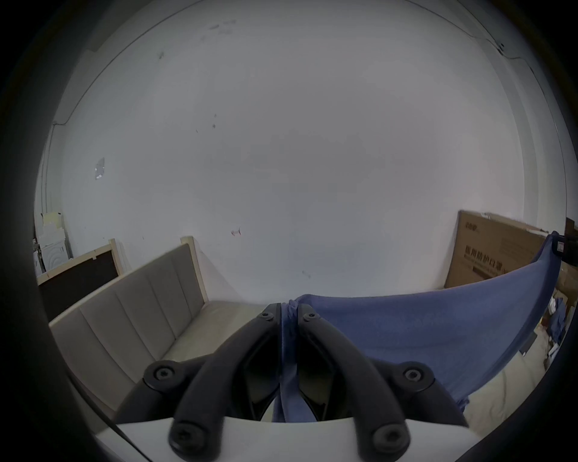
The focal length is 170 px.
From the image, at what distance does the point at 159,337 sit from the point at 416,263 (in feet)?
4.290

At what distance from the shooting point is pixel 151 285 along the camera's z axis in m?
0.509

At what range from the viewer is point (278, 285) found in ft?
2.825

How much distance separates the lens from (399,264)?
785mm

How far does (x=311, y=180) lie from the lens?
717 millimetres

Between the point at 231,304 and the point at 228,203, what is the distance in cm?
53.7

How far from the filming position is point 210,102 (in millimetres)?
641

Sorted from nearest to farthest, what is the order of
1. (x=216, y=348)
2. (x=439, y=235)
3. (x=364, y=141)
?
(x=216, y=348), (x=364, y=141), (x=439, y=235)

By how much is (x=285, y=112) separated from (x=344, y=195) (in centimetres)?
45.9

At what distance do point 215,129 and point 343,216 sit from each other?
74.2cm

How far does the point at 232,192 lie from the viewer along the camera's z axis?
2.482 feet

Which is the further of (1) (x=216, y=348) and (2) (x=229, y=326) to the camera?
(2) (x=229, y=326)

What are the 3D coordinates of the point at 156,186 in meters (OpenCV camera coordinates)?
(-0.771, -0.259, 0.772)

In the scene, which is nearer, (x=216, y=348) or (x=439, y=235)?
(x=216, y=348)

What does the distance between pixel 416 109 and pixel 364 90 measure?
297mm

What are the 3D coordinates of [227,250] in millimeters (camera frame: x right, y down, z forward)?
(-317, 97, 834)

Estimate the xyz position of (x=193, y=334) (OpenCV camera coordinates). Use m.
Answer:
(-0.436, 0.467, 0.603)

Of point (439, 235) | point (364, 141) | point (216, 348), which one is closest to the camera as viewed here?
point (216, 348)

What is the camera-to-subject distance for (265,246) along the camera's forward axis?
0.812 meters

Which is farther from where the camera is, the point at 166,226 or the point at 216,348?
the point at 166,226

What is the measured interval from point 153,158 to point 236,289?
91.7 cm

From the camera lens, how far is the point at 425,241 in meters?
0.742

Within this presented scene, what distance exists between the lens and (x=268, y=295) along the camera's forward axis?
0.883 metres
